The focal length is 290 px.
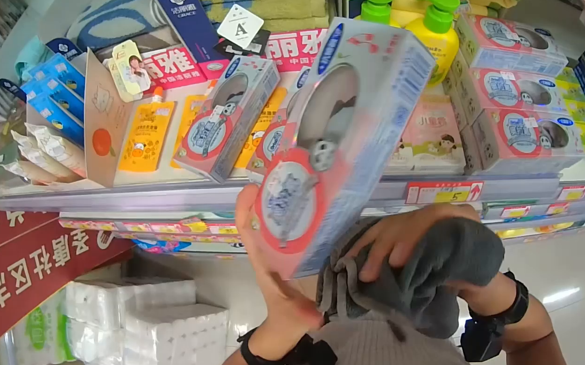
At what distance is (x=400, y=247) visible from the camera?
0.14m

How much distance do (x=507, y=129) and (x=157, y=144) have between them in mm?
425

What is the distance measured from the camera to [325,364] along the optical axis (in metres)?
0.26

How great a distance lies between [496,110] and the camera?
9.53 inches

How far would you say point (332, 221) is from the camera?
6.32 inches

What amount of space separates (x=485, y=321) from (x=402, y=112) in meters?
0.23

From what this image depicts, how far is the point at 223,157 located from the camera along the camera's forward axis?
30.1cm

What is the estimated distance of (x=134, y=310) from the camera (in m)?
0.93

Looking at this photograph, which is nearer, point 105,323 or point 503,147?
point 503,147

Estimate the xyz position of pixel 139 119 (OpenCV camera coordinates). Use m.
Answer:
(-0.229, -0.097, 0.381)

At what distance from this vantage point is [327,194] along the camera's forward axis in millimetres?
151

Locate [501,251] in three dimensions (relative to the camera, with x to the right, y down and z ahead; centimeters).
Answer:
(11.0, 3.6, 11.9)

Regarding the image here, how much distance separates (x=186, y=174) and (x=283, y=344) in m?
0.23

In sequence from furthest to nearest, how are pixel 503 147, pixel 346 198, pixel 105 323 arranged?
pixel 105 323
pixel 503 147
pixel 346 198

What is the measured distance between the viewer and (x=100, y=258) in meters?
1.01

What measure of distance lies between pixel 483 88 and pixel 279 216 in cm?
26.2

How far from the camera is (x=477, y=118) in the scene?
0.856 ft

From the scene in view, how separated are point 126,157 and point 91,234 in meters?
0.89

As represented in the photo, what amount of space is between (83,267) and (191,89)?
0.99 m

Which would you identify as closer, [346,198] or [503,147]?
[346,198]

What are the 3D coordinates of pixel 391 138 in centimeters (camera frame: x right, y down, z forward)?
(5.5, -2.5, 15.2)

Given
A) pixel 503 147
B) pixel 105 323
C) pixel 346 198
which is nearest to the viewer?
pixel 346 198
